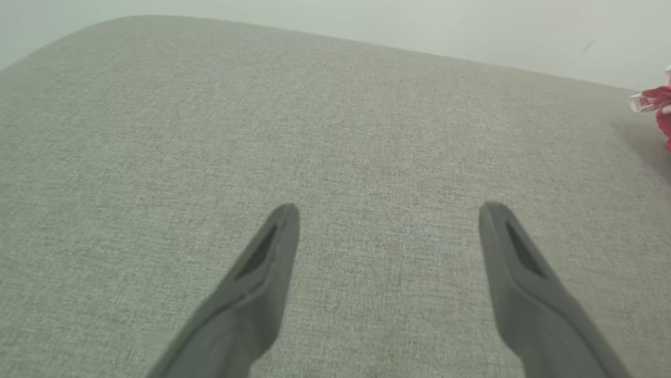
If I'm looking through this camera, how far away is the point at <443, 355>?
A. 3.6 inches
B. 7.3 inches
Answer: B
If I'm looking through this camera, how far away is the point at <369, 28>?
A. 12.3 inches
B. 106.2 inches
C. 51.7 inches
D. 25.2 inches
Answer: D
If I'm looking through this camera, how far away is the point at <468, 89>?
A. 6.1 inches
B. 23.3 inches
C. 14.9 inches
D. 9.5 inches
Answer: C
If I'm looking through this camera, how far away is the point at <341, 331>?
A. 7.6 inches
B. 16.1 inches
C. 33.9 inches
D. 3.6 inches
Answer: A
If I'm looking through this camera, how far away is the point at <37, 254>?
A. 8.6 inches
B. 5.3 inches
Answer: A
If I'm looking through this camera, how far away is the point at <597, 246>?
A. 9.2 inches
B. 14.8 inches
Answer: A
